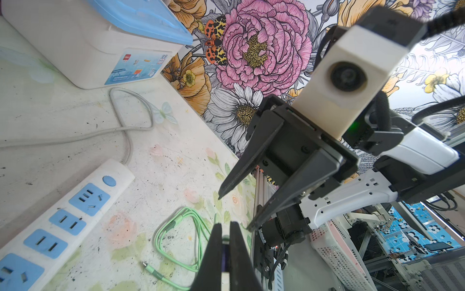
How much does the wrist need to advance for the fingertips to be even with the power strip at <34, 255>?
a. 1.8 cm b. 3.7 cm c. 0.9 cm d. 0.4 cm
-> b
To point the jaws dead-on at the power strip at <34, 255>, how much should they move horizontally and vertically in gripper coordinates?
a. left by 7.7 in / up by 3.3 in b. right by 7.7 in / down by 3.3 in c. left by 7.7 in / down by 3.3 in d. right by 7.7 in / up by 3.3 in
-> c
